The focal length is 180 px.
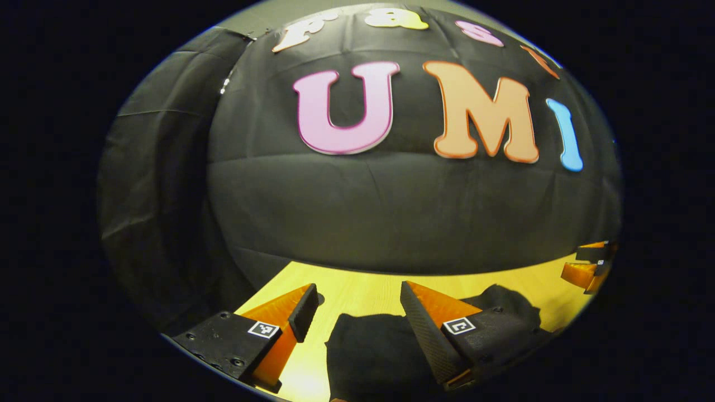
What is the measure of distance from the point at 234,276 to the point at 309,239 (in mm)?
469

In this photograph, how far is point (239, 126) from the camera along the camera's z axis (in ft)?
1.468

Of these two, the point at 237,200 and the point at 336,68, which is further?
the point at 237,200

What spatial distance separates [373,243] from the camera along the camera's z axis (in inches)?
16.63

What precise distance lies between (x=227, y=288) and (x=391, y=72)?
1.010m

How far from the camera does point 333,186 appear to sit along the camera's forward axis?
1.362 feet

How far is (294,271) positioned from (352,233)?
19.3 cm

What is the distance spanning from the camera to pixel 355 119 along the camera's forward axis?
0.374 m

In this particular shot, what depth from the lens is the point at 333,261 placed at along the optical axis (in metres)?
0.457

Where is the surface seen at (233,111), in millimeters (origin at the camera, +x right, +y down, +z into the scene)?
(-455, -378, 446)

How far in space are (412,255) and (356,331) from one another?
24.6 cm

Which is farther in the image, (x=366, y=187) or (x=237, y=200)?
(x=237, y=200)

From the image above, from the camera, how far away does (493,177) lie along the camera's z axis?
32.0 centimetres

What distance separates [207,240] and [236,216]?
0.202 metres

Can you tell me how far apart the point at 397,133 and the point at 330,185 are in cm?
20.8

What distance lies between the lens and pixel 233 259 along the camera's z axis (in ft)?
1.808

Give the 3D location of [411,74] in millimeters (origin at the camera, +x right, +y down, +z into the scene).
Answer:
(136, -362, 314)

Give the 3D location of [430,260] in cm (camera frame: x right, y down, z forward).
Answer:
(18.4, 16.6, 39.9)

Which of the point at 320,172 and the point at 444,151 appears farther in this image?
the point at 320,172

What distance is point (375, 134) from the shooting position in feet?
1.215

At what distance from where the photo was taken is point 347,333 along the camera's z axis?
0.232m
